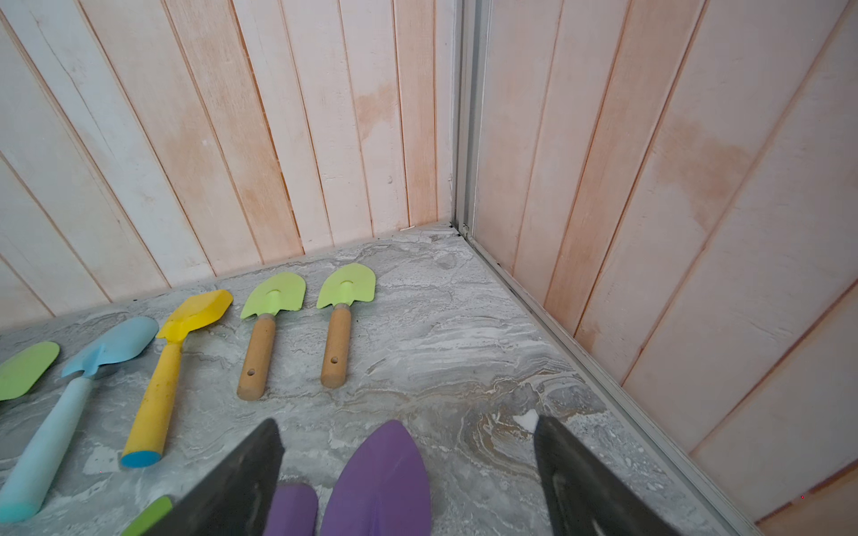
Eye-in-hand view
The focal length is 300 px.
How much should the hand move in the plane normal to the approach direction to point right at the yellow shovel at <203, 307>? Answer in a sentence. Aligning the claw with the yellow shovel at <203, 307> in the tool frame takes 24.5 cm to the left and 11.1 cm down.
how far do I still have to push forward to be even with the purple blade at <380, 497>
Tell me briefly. About 5.4 cm along the axis.
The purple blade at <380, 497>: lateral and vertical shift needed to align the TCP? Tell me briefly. 2.2 cm to the left and 13.6 cm down, roughly.
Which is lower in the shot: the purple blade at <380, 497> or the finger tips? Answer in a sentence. In the shot, the purple blade at <380, 497> appears lower than the finger tips.
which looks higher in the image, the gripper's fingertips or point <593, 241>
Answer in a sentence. In the image, point <593, 241> appears higher than the gripper's fingertips.
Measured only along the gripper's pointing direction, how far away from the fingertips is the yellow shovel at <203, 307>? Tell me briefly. 22.8 cm along the approach axis.
